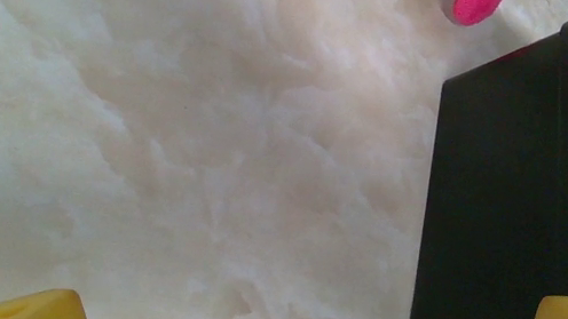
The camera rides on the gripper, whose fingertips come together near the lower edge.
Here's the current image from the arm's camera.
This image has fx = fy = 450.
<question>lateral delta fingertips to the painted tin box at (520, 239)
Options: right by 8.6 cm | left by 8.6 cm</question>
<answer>right by 8.6 cm</answer>
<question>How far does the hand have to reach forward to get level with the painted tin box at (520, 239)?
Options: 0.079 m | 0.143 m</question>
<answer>0.079 m</answer>
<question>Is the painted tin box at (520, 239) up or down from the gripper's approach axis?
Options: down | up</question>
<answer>down</answer>
